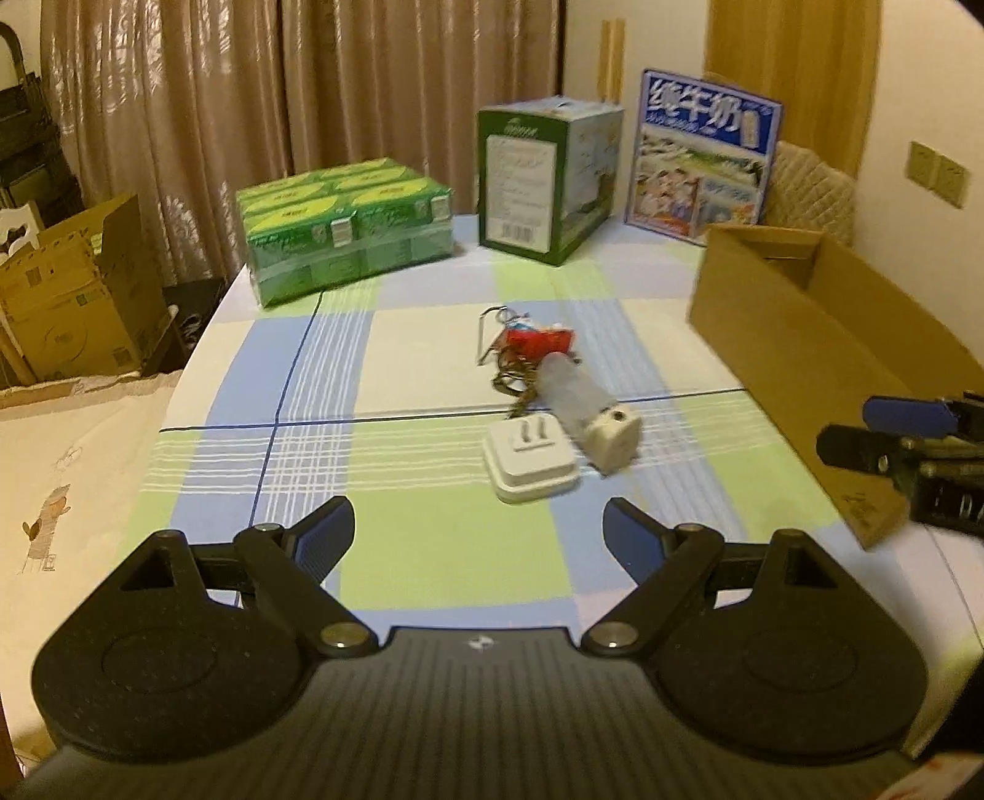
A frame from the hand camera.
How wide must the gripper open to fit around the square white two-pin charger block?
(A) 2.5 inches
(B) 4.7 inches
A
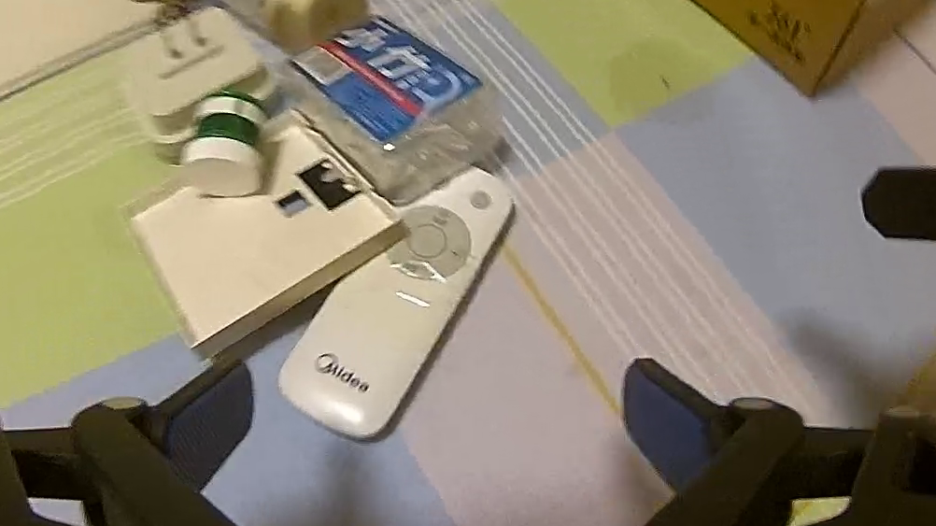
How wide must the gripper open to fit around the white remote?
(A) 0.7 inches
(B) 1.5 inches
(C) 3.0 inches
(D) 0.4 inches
B
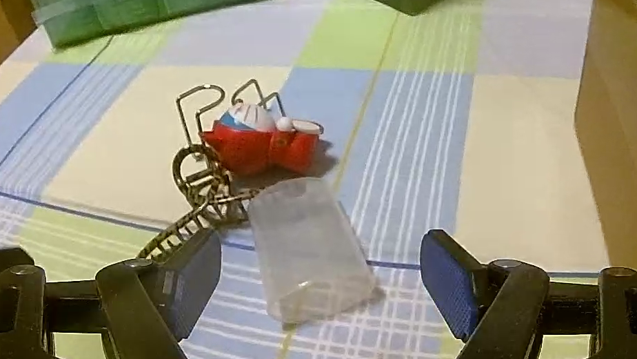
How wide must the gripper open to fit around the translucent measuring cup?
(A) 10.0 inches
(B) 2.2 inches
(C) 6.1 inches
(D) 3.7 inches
B
